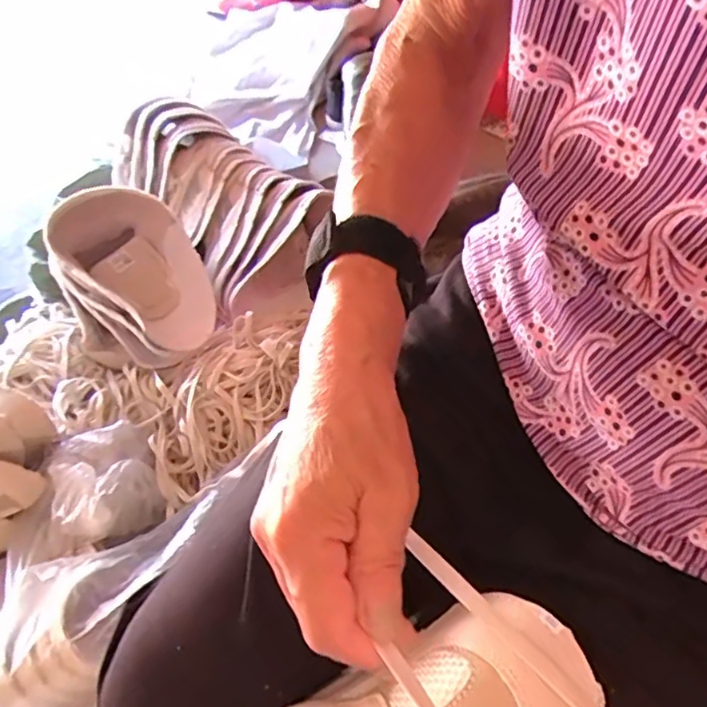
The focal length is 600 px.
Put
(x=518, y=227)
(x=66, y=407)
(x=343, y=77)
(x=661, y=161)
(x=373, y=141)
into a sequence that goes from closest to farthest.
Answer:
(x=661, y=161), (x=373, y=141), (x=518, y=227), (x=66, y=407), (x=343, y=77)

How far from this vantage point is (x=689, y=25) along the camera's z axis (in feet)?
0.624

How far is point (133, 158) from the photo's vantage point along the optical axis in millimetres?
853

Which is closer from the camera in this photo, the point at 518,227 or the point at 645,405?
the point at 645,405

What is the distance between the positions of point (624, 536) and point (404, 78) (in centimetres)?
24.5

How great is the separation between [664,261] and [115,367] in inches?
26.91

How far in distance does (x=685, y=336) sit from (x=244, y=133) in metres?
0.919

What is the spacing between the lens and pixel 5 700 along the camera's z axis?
0.479 meters

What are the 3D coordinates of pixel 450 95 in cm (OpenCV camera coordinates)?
(4.9, -13.0, 30.1)

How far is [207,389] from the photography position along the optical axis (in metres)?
0.683

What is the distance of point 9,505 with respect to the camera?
25.41 inches

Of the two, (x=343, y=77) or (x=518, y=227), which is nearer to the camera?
(x=518, y=227)

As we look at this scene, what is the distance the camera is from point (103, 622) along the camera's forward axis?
1.575ft

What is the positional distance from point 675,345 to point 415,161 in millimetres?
146

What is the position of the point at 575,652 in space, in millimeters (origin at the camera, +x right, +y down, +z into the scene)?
(92, 124, 249)

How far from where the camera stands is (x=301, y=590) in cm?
22.4

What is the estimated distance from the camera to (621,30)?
21.7 centimetres

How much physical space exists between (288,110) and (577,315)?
2.892ft

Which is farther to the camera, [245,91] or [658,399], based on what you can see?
[245,91]

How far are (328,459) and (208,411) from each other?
484 millimetres

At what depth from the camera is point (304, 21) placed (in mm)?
1101

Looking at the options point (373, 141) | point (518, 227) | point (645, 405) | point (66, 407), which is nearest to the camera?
point (645, 405)

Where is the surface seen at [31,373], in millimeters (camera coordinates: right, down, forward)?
(-389, 24, 721)
